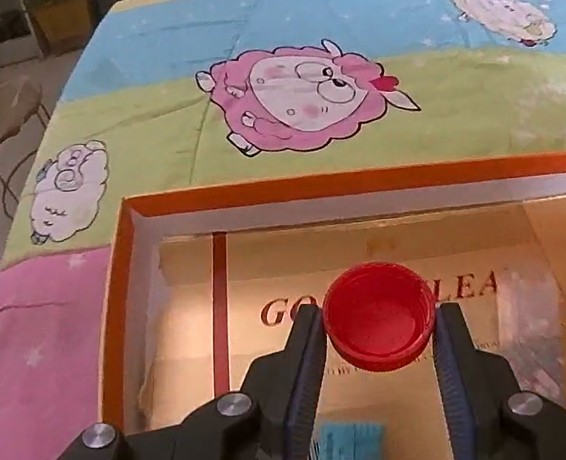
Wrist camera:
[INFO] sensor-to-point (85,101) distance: 29 centimetres
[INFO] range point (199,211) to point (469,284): 12 centimetres
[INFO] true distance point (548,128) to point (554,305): 14 centimetres
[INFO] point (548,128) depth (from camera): 23 centimetres
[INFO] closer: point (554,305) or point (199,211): point (554,305)
